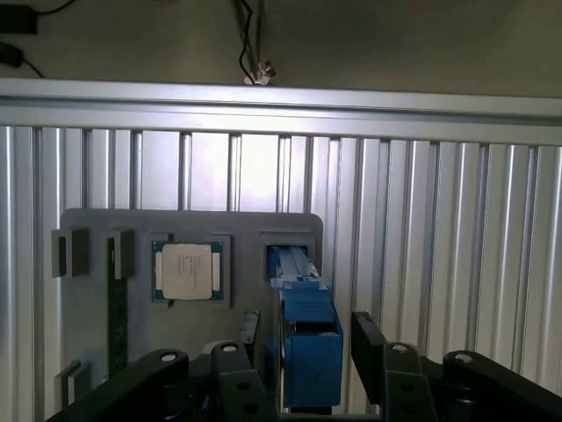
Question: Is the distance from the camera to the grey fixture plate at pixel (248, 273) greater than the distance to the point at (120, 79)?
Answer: nope

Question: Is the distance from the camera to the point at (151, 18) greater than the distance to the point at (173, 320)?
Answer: yep

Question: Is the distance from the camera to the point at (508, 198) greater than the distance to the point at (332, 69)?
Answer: nope

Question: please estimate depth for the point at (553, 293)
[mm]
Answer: 281

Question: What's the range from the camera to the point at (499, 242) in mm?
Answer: 279

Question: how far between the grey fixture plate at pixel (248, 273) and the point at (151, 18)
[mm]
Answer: 1117

